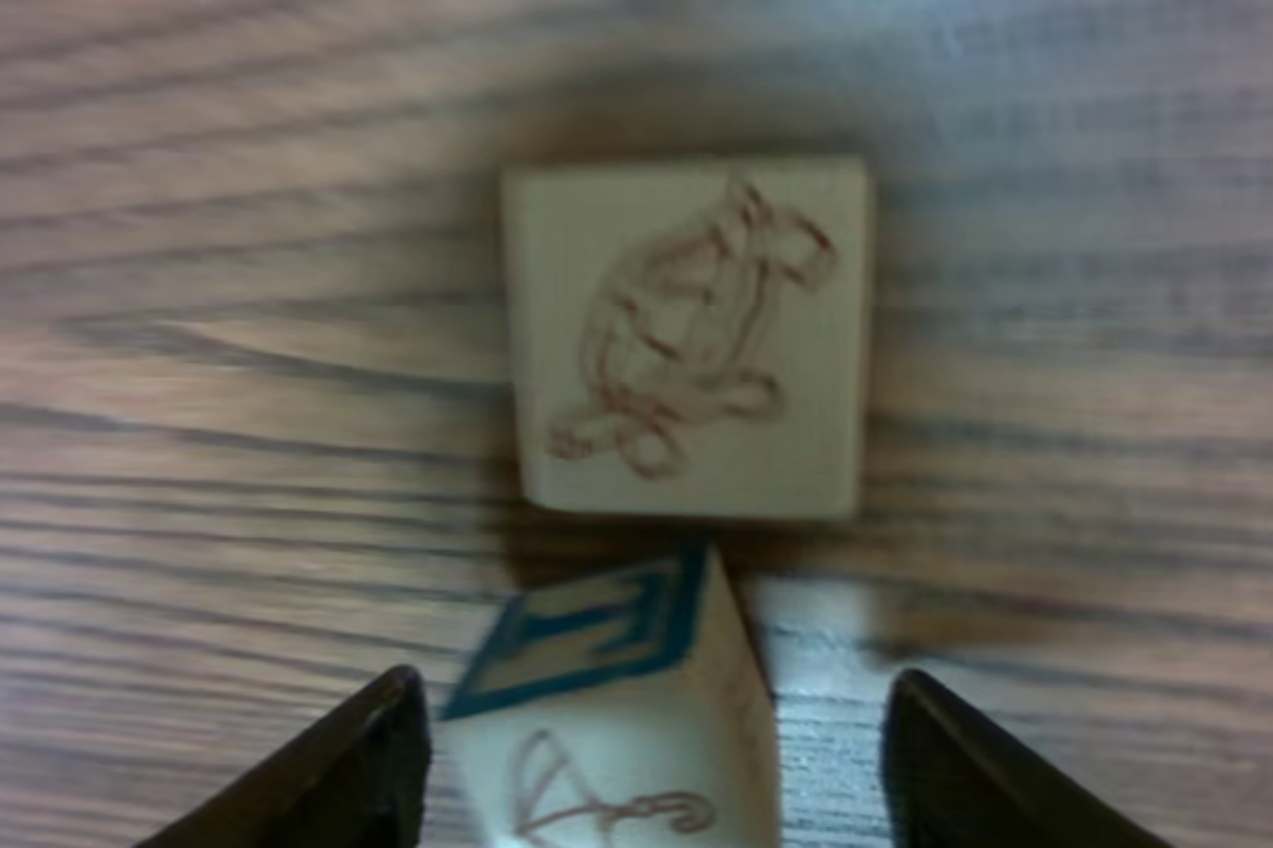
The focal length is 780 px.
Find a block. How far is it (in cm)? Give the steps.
Location: (689, 263)
Edge pixels: (514, 338), (865, 338)
Apparent span = 865 − 514 = 351 px
Physical span ≈ 3.0 cm
Depth = focal length × physical span / apparent span = 780 × 3.0 / 351 = 6.7 cm
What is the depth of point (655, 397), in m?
0.07
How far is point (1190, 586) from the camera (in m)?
0.10
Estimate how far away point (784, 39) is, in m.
0.09
